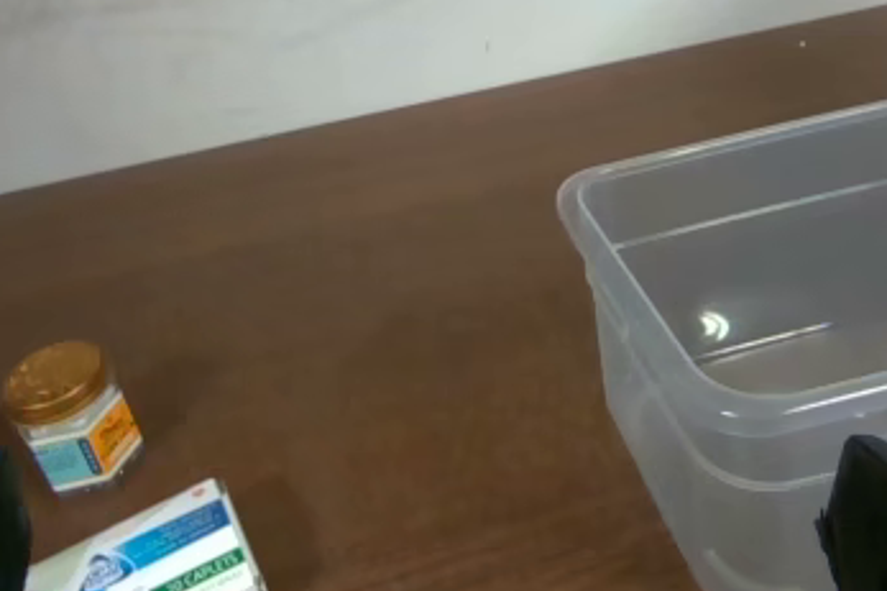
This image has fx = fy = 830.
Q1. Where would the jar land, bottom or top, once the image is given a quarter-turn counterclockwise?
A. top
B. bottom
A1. B

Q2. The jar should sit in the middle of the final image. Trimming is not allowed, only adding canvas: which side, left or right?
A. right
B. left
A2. B

